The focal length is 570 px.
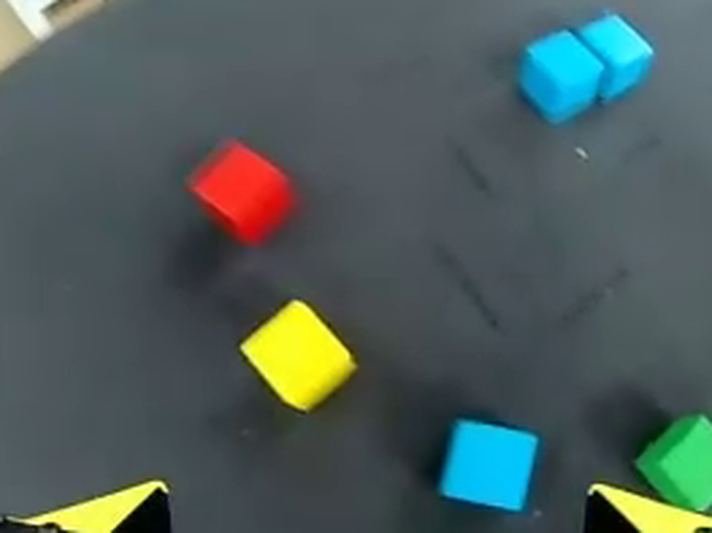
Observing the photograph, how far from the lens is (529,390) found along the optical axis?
0.236 metres

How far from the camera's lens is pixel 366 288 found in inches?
10.21

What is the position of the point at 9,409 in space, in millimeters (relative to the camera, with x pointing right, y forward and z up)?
(-183, 254, -74)

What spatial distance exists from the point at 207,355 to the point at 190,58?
7.18 inches

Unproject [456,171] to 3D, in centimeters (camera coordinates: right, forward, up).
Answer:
(4.9, 27.6, 4.7)

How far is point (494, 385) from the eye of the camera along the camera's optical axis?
0.239 m

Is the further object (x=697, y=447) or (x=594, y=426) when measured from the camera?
(x=594, y=426)

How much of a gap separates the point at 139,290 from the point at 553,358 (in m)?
0.200

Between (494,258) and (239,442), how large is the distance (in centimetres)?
14.3

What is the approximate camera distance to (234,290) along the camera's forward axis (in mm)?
265

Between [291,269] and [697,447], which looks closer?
[697,447]

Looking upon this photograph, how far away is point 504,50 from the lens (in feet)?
0.989

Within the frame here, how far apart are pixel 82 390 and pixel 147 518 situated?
185mm

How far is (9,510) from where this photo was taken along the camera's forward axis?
0.771 ft

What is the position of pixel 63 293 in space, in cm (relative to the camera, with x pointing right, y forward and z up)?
(-15.5, 27.3, -1.3)

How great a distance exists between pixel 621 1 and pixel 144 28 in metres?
0.310

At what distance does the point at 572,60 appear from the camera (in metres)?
0.260

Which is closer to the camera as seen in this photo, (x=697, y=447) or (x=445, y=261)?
(x=697, y=447)

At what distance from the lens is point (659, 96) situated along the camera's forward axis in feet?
0.928

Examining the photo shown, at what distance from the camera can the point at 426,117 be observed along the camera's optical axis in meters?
0.289

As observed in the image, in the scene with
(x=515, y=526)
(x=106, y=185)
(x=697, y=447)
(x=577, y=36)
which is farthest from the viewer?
(x=106, y=185)

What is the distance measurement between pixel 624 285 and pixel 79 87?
336 millimetres

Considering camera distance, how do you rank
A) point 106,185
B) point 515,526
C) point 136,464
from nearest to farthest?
point 515,526 → point 136,464 → point 106,185
